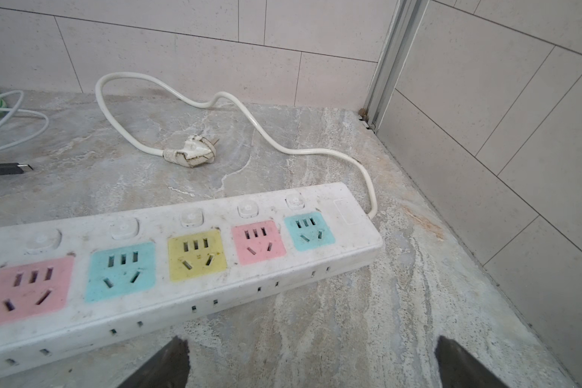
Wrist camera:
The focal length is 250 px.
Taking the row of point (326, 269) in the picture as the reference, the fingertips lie below it.
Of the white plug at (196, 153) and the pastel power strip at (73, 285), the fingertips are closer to the pastel power strip.
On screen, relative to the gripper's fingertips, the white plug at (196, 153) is higher.
